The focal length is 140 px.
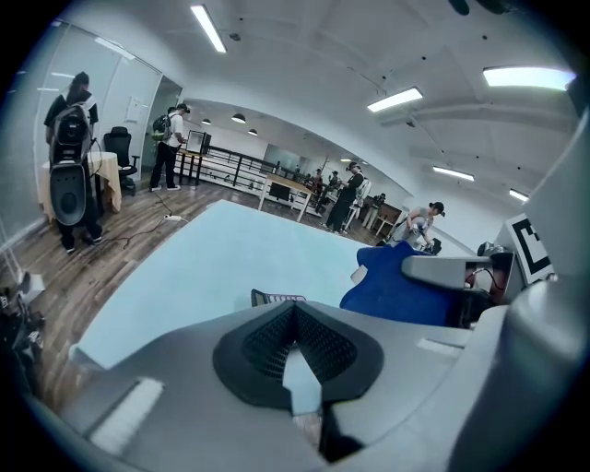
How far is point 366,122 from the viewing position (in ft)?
9.970

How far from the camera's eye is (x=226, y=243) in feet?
1.343

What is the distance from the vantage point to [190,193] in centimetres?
234.2

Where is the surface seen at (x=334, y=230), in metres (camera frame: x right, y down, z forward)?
(1.043, -0.077, 3.545)

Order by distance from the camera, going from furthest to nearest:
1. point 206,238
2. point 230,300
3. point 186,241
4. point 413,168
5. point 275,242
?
point 413,168 → point 275,242 → point 206,238 → point 186,241 → point 230,300

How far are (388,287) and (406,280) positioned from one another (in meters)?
0.023

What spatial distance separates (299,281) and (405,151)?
5601mm

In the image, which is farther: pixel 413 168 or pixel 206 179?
pixel 413 168

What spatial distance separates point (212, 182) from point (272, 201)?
67.88 inches

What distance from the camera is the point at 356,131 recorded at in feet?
10.428

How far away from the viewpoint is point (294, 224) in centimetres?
78.7

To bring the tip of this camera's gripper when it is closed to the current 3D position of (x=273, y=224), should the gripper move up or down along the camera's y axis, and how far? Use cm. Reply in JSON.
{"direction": "up", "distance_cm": 10.0}

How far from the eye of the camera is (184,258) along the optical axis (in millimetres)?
288

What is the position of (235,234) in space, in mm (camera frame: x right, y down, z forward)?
(-208, 3, 473)

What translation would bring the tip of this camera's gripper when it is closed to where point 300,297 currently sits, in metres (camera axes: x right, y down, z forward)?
(0.008, 0.094, 0.195)

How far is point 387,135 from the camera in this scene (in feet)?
10.660

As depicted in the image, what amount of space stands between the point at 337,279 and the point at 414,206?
6.070m

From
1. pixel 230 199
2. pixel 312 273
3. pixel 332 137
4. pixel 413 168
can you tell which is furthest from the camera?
pixel 413 168

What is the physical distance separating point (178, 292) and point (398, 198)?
6.532 meters

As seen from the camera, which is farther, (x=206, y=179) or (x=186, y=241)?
(x=206, y=179)

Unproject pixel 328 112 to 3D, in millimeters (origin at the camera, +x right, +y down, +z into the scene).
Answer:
(891, -3159, 2865)

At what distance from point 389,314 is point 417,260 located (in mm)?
71

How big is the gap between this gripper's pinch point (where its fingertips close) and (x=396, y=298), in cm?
11.6

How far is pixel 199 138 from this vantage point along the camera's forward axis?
218.1 centimetres

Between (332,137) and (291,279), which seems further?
(332,137)

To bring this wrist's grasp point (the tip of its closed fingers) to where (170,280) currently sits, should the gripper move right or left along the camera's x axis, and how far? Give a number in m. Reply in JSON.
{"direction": "left", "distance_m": 0.262}

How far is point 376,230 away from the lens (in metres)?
5.391
